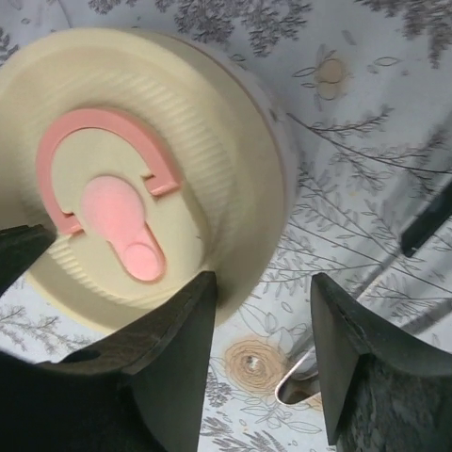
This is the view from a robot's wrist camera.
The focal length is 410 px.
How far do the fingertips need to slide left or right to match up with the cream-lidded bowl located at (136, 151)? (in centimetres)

4.1 centimetres to the left.

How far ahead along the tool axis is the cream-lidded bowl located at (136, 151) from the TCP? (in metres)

Approx. 0.023 metres.

